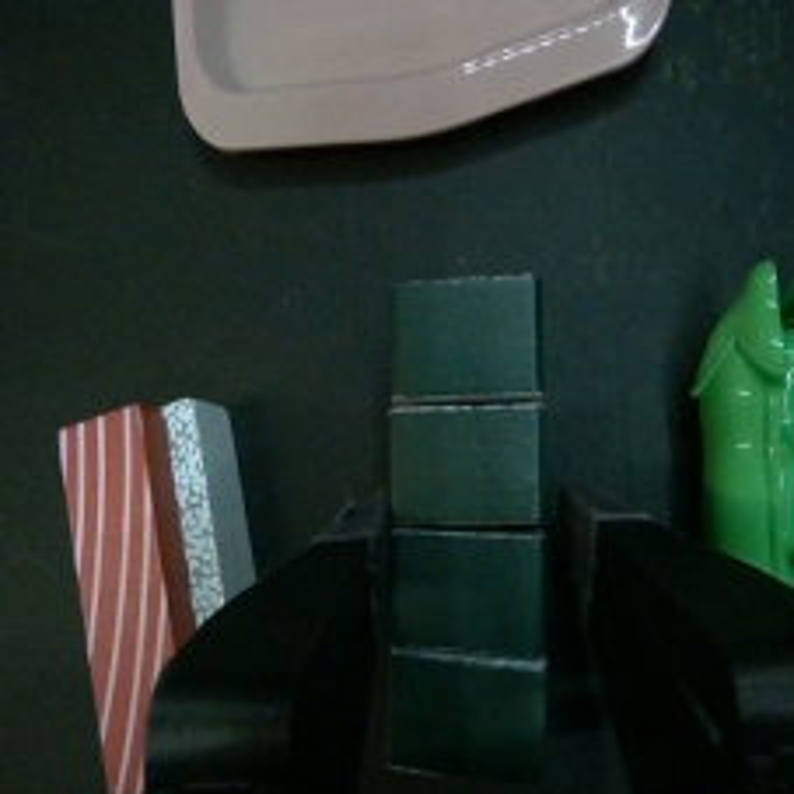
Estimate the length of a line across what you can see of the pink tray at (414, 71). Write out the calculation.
Real size ≈ 12.4 cm
Opposite edges: (180, 76), (592, 76)
Size in the image = 592 - 180 = 412 px
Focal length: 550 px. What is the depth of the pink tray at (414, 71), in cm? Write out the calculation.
Distance from the camera = focal length × real size / size in the image = 550 × 12.4 / 412 = 16.6 cm
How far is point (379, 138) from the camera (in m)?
0.160
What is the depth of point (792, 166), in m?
0.153
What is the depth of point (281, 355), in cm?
16.6
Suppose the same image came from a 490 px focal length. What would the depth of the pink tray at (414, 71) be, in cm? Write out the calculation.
Distance from the camera = focal length × real size / size in the image = 490 × 12.4 / 412 = 14.7 cm
